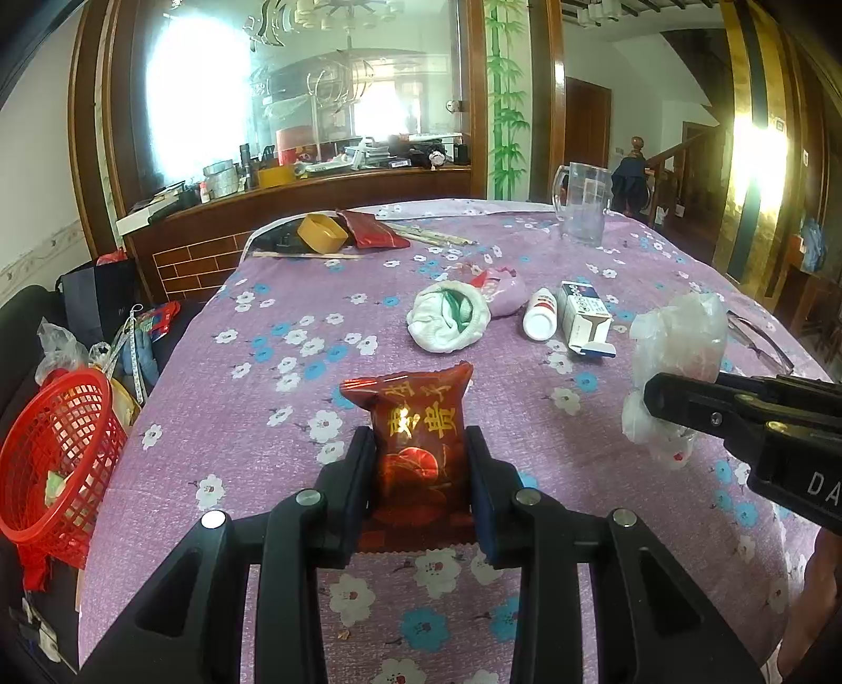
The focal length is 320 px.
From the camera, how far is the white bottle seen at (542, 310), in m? I'd estimate 0.260 m.
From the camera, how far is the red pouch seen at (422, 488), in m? I'd estimate 0.093 m.
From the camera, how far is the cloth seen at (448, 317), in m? I'd estimate 0.255 m.
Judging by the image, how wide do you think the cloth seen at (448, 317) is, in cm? The cloth seen at (448, 317): about 6.5 cm.
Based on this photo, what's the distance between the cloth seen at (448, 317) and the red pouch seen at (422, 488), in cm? It comes to 17.8 cm.
